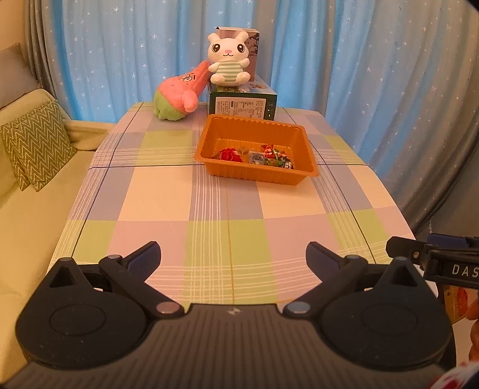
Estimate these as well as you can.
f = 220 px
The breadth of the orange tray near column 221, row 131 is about 27.1 centimetres.
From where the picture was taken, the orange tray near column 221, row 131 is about 61.9 centimetres away.
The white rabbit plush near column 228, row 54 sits 56.7 centimetres from the camera.
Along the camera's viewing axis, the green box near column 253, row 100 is 63.0 centimetres out.
